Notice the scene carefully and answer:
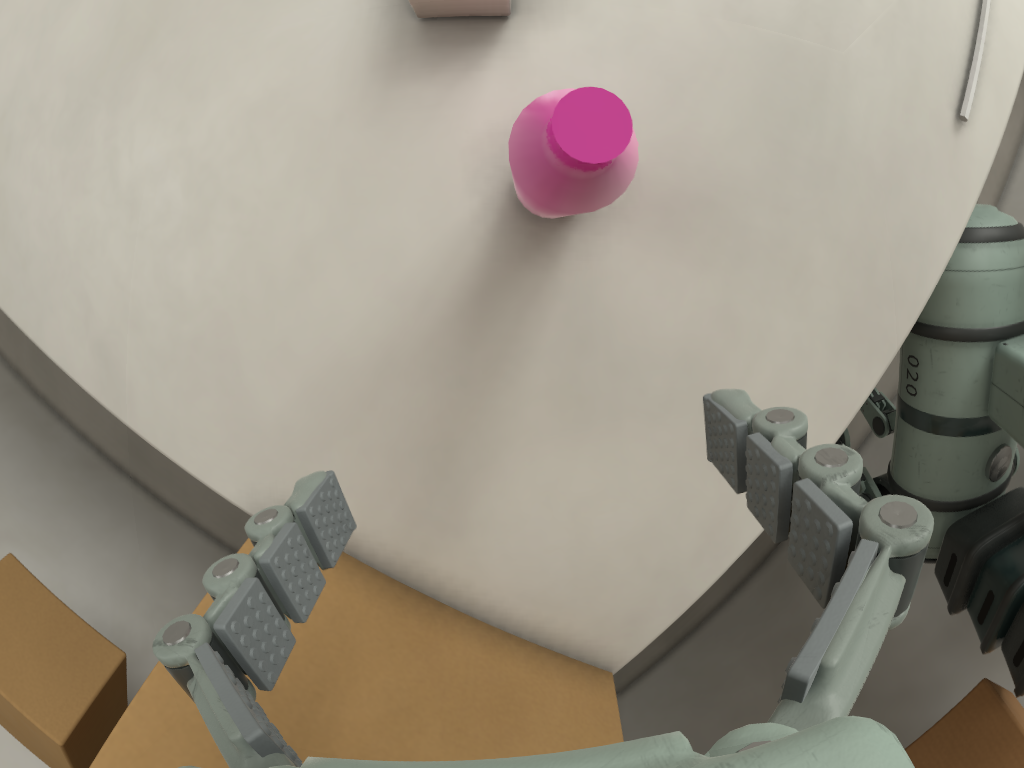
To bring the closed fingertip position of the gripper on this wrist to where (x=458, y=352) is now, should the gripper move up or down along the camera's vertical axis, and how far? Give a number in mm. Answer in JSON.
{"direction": "up", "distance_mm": 47}

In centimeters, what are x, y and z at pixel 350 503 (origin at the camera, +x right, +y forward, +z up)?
(-13.5, 38.7, -10.0)

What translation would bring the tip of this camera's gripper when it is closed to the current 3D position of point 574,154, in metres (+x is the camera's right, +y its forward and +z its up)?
(0.014, -0.027, 0.086)

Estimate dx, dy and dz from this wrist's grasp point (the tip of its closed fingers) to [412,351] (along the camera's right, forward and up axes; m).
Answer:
(-0.073, 0.196, 0.048)

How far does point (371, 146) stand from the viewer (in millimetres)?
298

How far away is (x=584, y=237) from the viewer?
1.037 feet

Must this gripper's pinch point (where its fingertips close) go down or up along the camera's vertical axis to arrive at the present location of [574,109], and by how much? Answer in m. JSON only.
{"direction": "up", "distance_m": 0.098}

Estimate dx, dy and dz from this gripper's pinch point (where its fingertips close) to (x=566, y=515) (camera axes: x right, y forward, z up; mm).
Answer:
(42, 238, -81)

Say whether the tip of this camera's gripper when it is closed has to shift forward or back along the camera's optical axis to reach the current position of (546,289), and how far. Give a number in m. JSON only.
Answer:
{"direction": "forward", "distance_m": 0.181}

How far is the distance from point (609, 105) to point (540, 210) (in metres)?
0.10

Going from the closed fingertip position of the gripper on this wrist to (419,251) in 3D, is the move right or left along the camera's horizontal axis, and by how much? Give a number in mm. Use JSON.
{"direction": "left", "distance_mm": 65}

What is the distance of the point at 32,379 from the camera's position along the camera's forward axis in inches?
45.80

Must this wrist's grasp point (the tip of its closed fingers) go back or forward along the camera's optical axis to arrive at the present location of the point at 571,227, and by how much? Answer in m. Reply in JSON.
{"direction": "forward", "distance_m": 0.167}

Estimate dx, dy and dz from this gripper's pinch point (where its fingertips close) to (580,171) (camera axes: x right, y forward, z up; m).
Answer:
(0.018, -0.009, 0.090)

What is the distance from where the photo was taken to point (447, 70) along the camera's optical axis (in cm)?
28.0

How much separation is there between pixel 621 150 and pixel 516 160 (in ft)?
0.17

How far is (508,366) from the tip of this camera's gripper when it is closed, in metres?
0.20

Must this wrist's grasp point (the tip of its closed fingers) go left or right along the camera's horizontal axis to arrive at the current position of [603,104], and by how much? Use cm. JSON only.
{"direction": "right", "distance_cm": 2.2}

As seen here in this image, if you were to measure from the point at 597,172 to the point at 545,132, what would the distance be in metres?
0.02

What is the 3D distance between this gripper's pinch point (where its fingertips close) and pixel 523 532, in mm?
262
